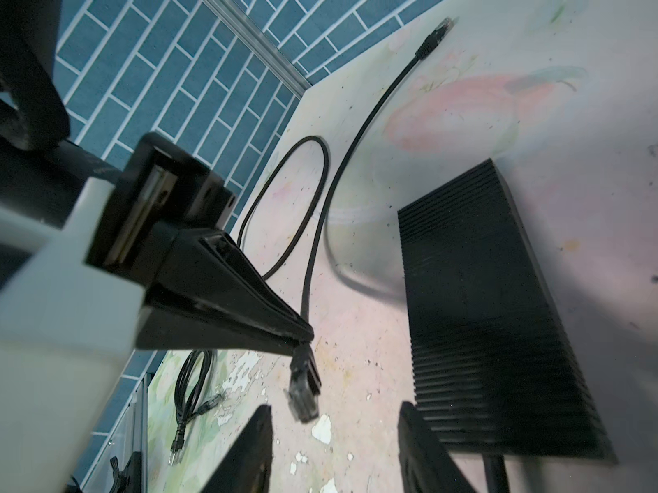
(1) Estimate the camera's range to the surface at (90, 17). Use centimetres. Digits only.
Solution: 50.2
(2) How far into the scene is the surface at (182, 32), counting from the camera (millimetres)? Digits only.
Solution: 576
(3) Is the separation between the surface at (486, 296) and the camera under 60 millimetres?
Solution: no
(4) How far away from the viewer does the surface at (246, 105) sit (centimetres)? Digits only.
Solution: 66.0
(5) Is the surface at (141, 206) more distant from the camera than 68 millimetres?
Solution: yes
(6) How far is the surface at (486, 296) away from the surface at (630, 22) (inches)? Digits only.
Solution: 7.4
